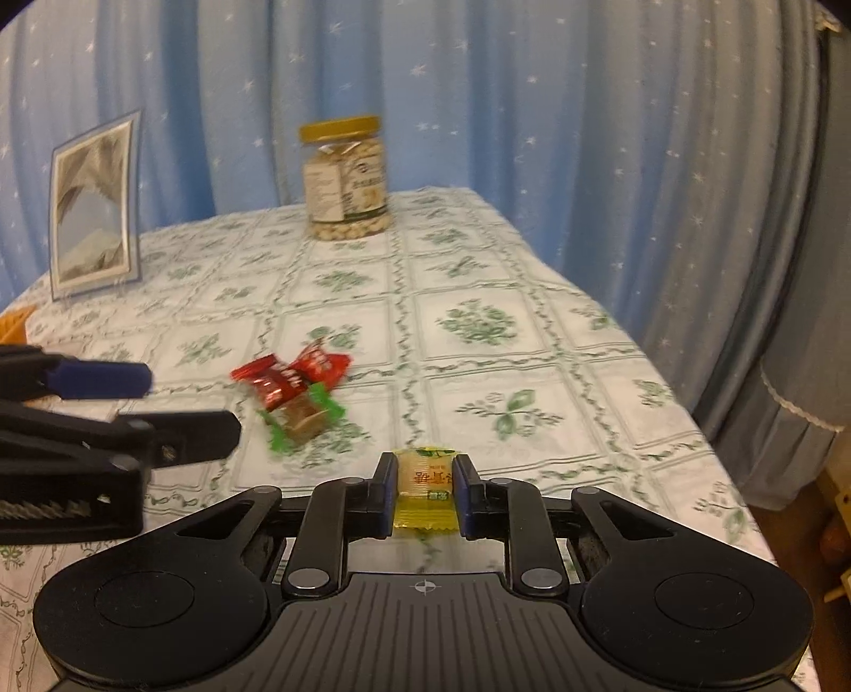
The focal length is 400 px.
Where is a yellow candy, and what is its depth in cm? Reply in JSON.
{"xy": [425, 495], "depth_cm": 12.1}
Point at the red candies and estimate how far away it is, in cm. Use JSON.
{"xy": [290, 375], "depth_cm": 22.0}
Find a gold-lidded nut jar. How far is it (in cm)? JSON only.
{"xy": [344, 178], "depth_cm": 38.6}
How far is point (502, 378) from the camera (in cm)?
23.0
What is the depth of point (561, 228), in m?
0.779
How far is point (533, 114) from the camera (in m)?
0.628
